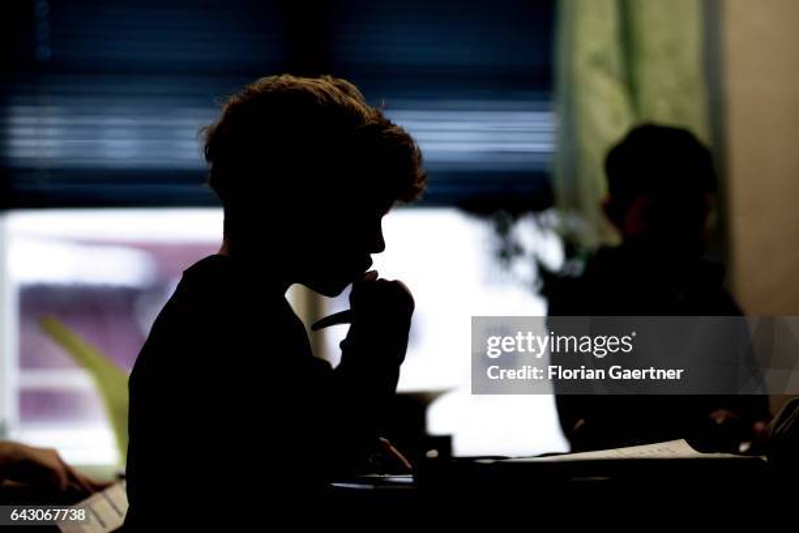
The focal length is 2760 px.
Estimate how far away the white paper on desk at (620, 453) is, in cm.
263.4
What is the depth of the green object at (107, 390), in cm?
368.0
